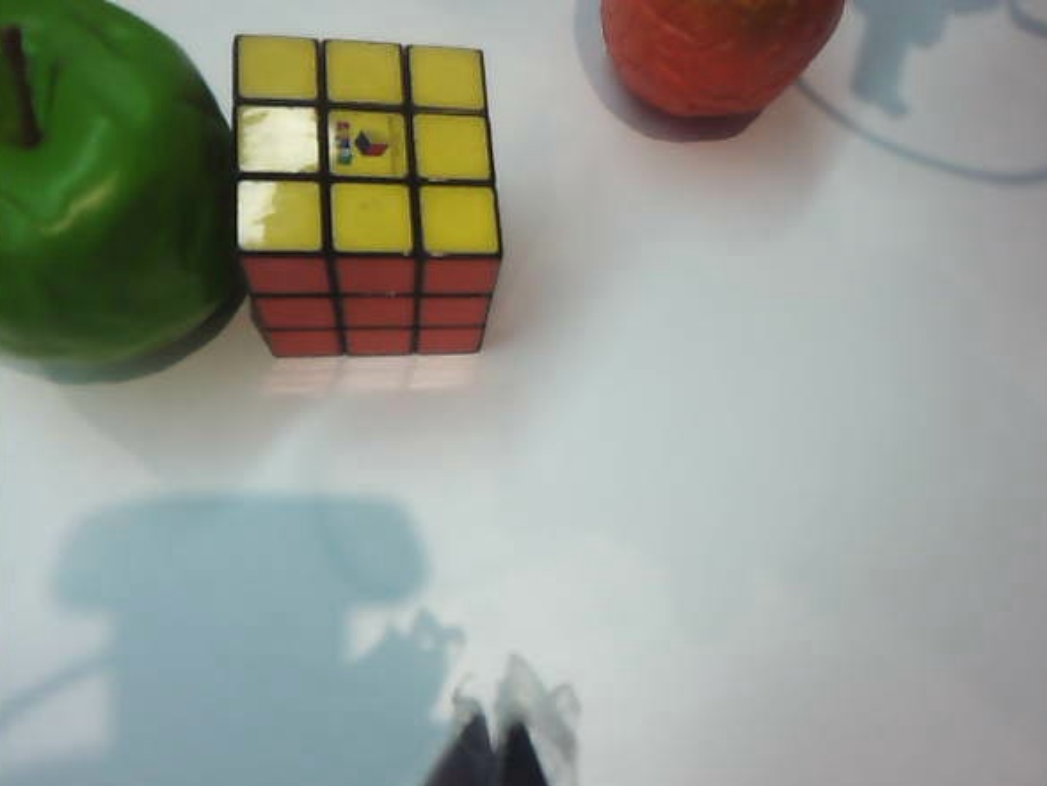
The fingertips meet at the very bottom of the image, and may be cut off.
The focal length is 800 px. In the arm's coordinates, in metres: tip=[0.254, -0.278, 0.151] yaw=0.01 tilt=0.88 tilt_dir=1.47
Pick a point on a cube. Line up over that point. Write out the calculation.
Cube: pixel (368, 217)
Going straight down, the gripper lands at: (462, 742)
Offset right in the image ≈ -0.031 m
Offset up in the image ≈ 0.106 m
Image right, in the arm's axes = (cos(yaw), sin(yaw)) = (cos(0.01), sin(0.01)) = (1.000, 0.010)
Image up, in the arm's axes = (-sin(yaw), cos(yaw)) = (-0.010, 1.000)
Move = offset right × image right + offset up × image up = -0.031 × (1.000, 0.010) + 0.106 × (-0.010, 1.000) = (-0.032, 0.106) m
Target = tip + move = (0.254, -0.278) + (-0.032, 0.106) = (0.222, -0.172) m
Length of the move = √((-0.032)² + 0.106²) = 0.111 m
Lined up to begin with (within 0.02 m)? 0.111 ≥ 0.02, so no
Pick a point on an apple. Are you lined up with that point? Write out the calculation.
Apple: pixel (695, 57)
Going straight down, the gripper lands at: (462, 742)
Offset right in the image ≈ 0.051 m
Offset up in the image ≈ 0.185 m
Image right, in the arm's axes = (cos(yaw), sin(yaw)) = (cos(0.01), sin(0.01)) = (1.000, 0.010)
Image up, in the arm's axes = (-sin(yaw), cos(yaw)) = (-0.010, 1.000)
Move = offset right × image right + offset up × image up = 0.051 × (1.000, 0.010) + 0.185 × (-0.010, 1.000) = (0.049, 0.186) m
Target = tip + move = (0.254, -0.278) + (0.049, 0.186) = (0.303, -0.092) m
Length of the move = √(0.049² + 0.186²) = 0.192 m
Lined up (within 0.02 m)? 0.192 ≥ 0.02, so no
